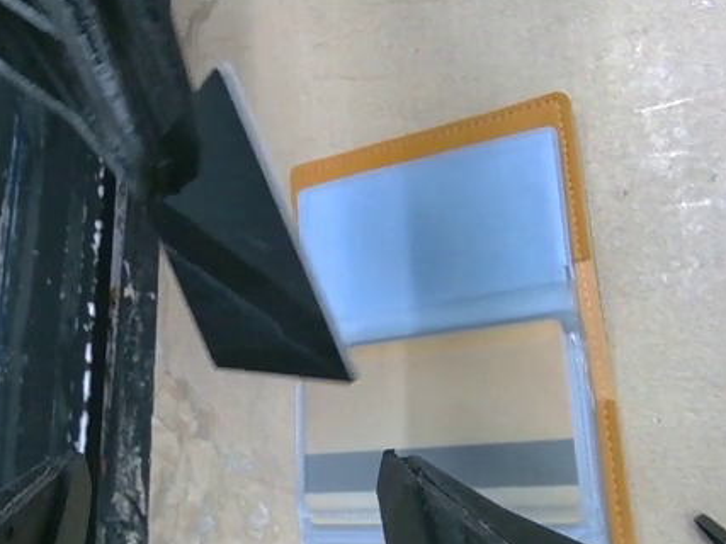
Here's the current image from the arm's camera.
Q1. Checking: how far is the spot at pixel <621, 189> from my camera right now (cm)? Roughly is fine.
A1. Around 25 cm.

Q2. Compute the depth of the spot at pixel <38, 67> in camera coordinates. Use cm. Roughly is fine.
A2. Roughly 17 cm.

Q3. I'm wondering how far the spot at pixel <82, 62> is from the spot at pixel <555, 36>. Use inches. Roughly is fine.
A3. Approximately 7 in.

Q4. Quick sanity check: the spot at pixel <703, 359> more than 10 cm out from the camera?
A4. Yes.

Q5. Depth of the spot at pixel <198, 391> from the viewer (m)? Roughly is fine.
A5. Roughly 0.29 m from the viewpoint.

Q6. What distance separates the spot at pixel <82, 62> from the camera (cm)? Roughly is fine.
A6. It's roughly 14 cm from the lens.

